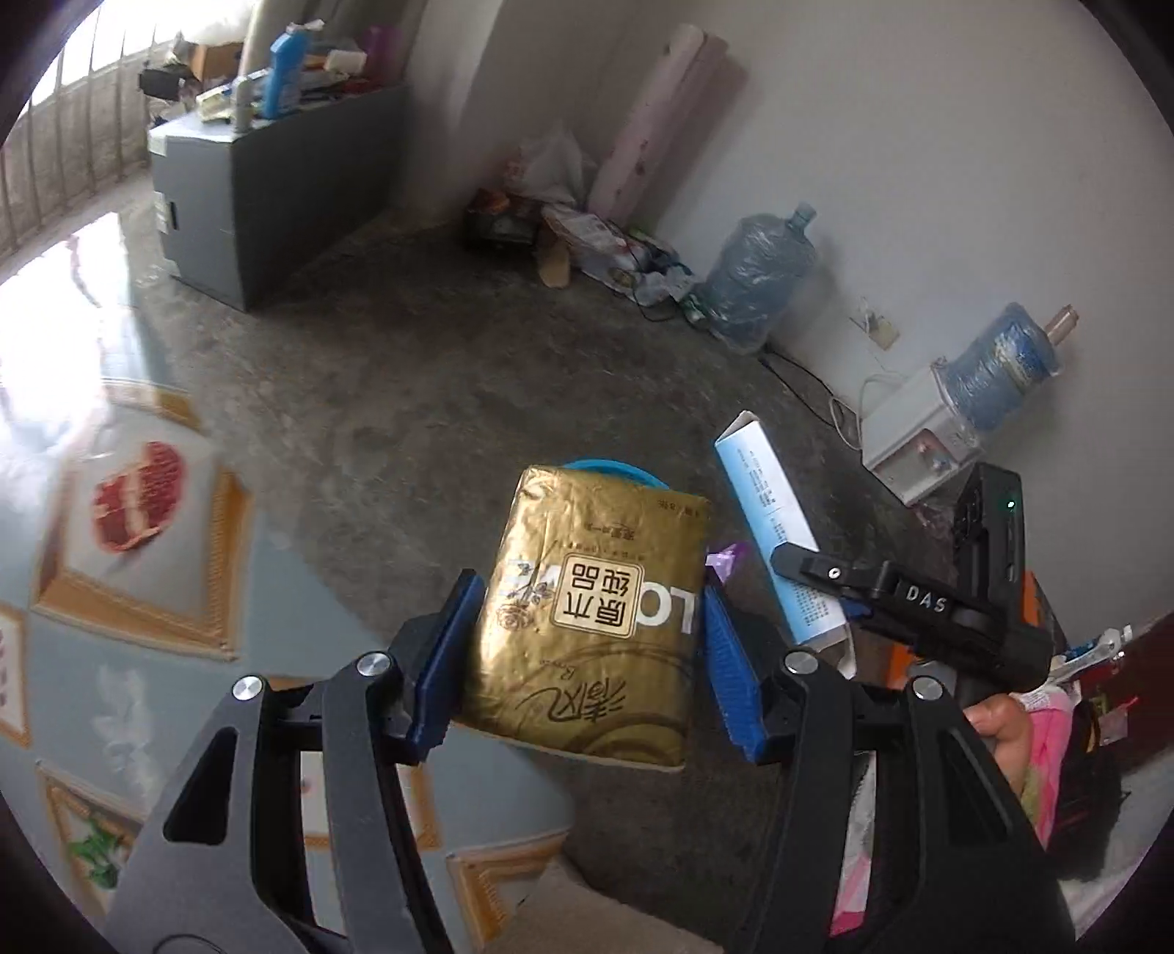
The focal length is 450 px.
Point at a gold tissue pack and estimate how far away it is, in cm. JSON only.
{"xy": [580, 657], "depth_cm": 9.4}
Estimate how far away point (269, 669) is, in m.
0.119
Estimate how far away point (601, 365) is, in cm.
99.3
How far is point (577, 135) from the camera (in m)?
1.174
